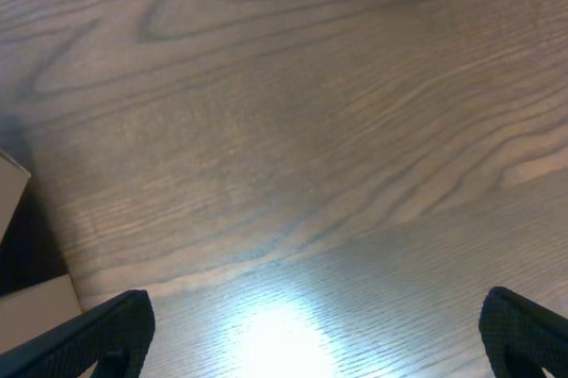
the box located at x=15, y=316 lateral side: left
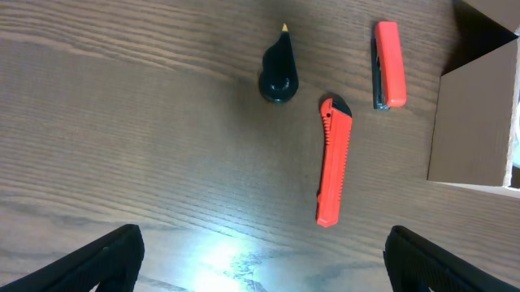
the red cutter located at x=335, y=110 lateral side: right
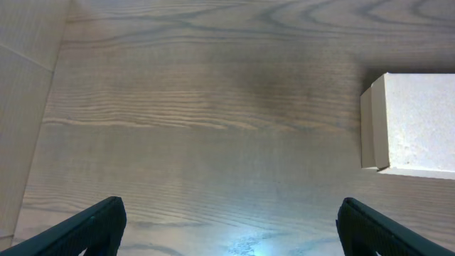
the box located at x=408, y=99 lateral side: right
